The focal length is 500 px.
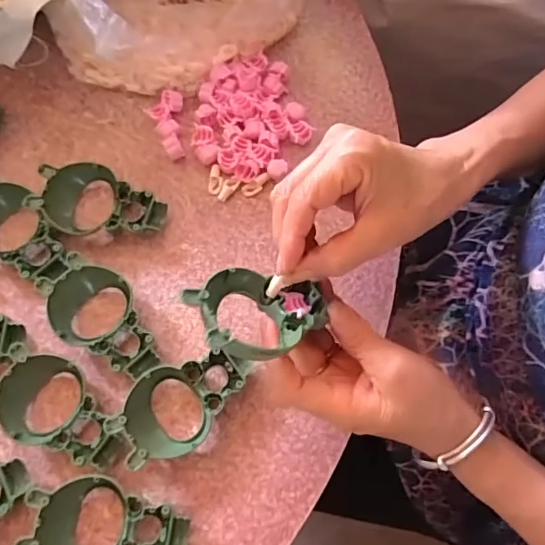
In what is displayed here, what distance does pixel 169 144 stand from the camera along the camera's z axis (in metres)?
0.423

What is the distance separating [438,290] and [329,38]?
0.259 meters

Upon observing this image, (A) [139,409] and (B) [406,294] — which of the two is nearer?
(A) [139,409]

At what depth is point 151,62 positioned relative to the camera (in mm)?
432

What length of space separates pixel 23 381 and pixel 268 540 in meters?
0.203

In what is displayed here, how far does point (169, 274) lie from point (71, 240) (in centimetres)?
8.4

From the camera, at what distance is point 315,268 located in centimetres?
28.9

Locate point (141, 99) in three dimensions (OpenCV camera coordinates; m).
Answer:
(-0.118, -0.156, 0.454)

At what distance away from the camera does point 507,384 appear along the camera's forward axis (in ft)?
1.142

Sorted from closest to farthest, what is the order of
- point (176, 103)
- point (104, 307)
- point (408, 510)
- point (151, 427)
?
point (151, 427) → point (104, 307) → point (176, 103) → point (408, 510)

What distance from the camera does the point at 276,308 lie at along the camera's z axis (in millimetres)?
303

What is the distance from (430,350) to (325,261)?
172mm

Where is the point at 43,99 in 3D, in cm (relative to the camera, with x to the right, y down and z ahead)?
(-20.7, -15.7, 45.9)

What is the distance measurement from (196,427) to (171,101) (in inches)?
10.75

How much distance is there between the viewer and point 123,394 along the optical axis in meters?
0.375

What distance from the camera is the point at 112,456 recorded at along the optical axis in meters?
0.351

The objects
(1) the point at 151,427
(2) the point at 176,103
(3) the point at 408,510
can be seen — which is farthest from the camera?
(3) the point at 408,510

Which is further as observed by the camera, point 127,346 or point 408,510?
point 408,510

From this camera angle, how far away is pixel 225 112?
0.432 metres

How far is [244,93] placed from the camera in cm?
43.4

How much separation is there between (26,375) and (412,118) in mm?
525

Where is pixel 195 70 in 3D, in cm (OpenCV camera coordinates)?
(-6.7, -17.6, 43.7)

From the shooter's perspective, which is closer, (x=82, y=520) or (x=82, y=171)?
(x=82, y=520)
